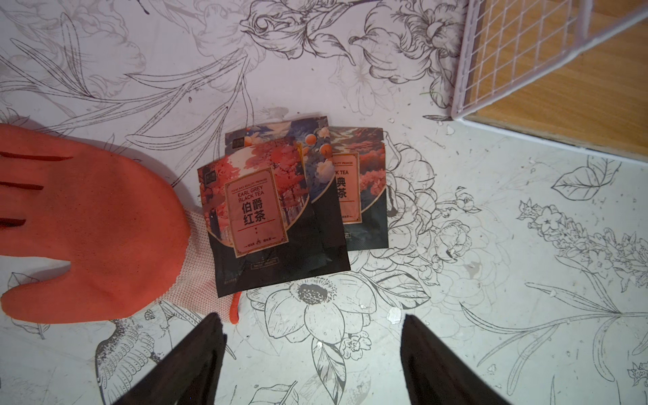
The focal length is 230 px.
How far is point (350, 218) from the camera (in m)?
0.17
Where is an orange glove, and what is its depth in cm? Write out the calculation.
Position in the image: (95, 213)
Edge pixels: (94, 147), (94, 320)
Apparent size = 320 - 147 = 173 px
Real size ~ 11.4 cm
Depth = focal length * real size / apparent size = 230 * 11.4 / 173 = 15.2 cm
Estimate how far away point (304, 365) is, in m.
0.17
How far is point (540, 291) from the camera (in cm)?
18.0
